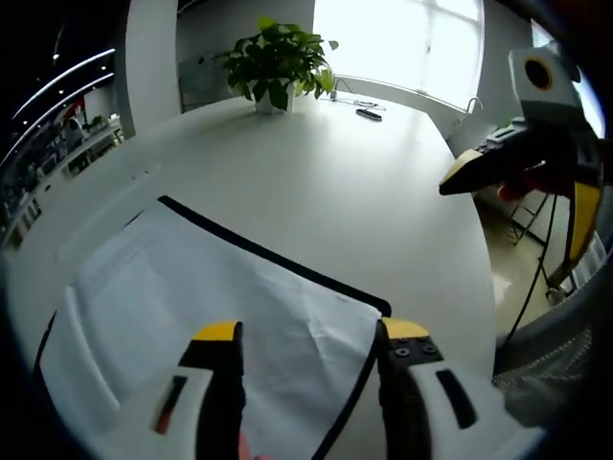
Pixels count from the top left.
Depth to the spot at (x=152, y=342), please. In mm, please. 98 mm
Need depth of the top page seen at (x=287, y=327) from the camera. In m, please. 0.121 m
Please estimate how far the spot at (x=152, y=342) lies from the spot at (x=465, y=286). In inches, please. 11.3 in
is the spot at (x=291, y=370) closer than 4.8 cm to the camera no
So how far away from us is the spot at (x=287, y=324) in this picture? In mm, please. 122 mm
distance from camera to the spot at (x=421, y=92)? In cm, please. 144.8 cm
